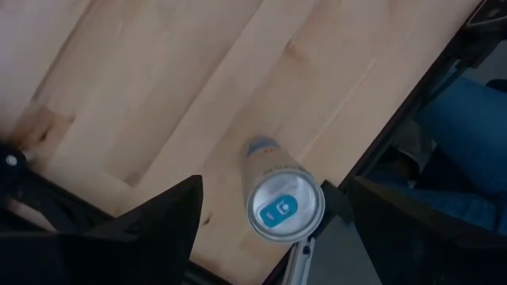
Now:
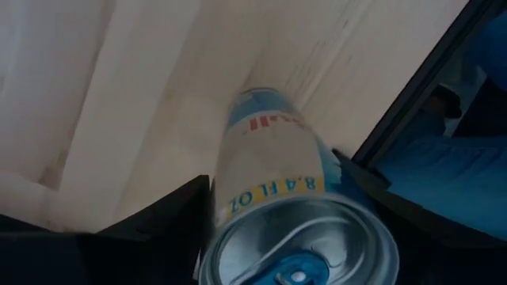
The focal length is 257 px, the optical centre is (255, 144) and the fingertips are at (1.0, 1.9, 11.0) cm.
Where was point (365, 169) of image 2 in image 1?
[345, 193]
